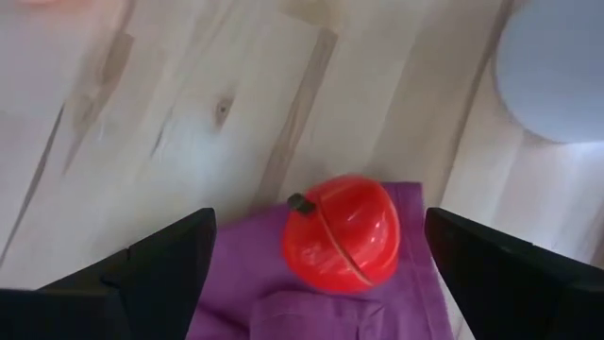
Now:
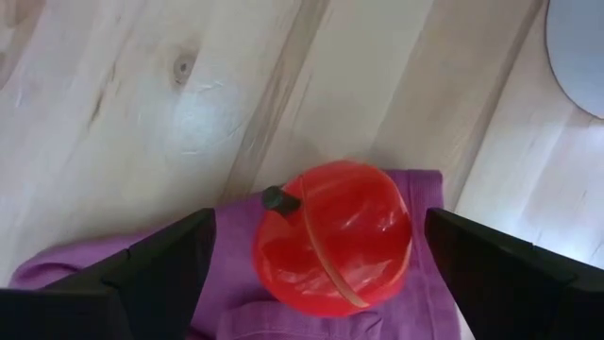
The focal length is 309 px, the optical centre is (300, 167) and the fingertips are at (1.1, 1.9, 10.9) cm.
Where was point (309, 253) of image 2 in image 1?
[323, 242]
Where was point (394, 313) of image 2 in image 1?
[393, 301]
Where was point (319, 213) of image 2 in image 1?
[330, 213]
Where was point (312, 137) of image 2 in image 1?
[322, 158]
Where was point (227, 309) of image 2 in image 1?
[259, 298]
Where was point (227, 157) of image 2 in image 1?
[257, 175]
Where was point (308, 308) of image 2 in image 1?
[323, 284]
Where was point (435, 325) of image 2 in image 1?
[428, 311]
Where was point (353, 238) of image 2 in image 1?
[355, 231]
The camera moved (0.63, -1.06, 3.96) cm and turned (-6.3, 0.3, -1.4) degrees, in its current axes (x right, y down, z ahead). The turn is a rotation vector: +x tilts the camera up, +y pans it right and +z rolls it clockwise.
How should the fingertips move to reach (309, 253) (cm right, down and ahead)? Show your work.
In image 1: (323, 242)
Lens distortion: small
With the camera's turn undone = (323, 242) rotated by (6.3, -0.3, 1.4) degrees = (320, 207)
Disparity in y = 207 - 253 = -46 px
Pixels from centre = 207 - 167 = 40 px
Depth = (focal length * move down - pixels from centre * move ahead) / disparity = (309 * (-1.06) - 40 * 3.96) / (-46) = (-327.54 - 158.4) / (-46) = -485.94 / (-46) = 10.6 cm
Right of the camera = (x - centre x) * depth / focal length = (309 - 300) * 10.6 / 309 = 0.3 cm
Down from the camera = (y - centre y) * depth / focal length = (253 - 167) * 10.6 / 309 = 3.0 cm
From the fingertips = (right, down, depth) - fingertips = (0.3, 3.0, 10.6) - (1.1, 1.9, 10.9) = (-0.8, 1.1, -0.3) cm
If I closed now, would that point be between the fingertips? yes
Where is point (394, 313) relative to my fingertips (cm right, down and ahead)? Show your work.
In image 1: (393, 301)
Lens distortion: small
With the camera's turn undone = (393, 301) rotated by (6.3, -0.3, 1.4) degrees = (385, 264)
Disparity in y = 264 - 313 = -49 px
Pixels from centre = 264 - 167 = 97 px
Depth = (focal length * move down - pixels from centre * move ahead) / disparity = (309 * (-1.06) - 97 * 3.96) / (-49) = (-327.54 - 384.12) / (-49) = -711.66 / (-49) = 14.5 cm
Right of the camera = (x - centre x) * depth / focal length = (394 - 300) * 14.5 / 309 = 4.4 cm
Down from the camera = (y - centre y) * depth / focal length = (313 - 167) * 14.5 / 309 = 6.9 cm
From the fingertips = (right, down, depth) - fingertips = (4.4, 6.9, 14.5) - (1.1, 1.9, 10.9) = (3.3, 5.0, 3.6) cm
If I closed now, would that point be between the fingertips? no
